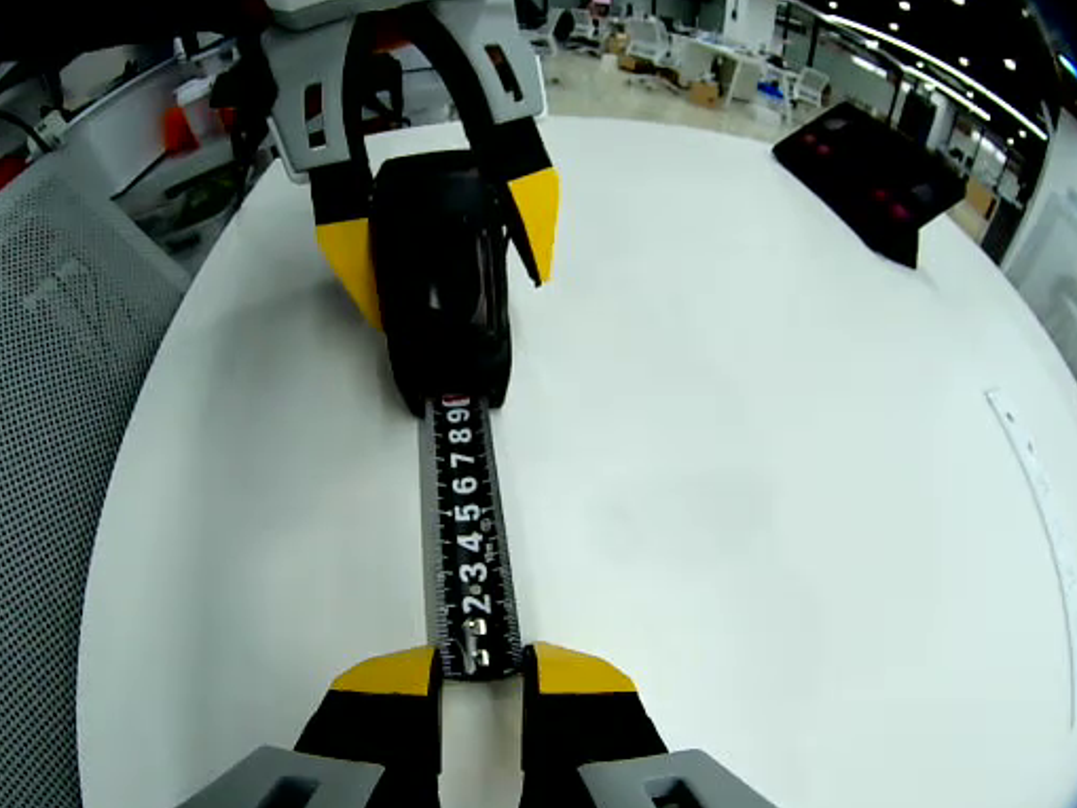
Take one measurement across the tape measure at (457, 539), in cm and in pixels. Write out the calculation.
Real size ≈ 2.5 cm
Edges: (425, 544), (505, 532)
Size in pixels = √((505 - 425)² + (544 - 532)²) = 81 px
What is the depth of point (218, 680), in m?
0.116
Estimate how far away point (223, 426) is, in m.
0.176
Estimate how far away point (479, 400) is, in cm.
16.8
